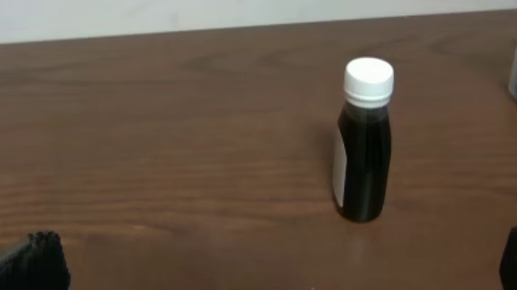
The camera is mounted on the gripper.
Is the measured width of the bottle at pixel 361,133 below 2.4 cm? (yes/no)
no
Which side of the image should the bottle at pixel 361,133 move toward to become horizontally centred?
left
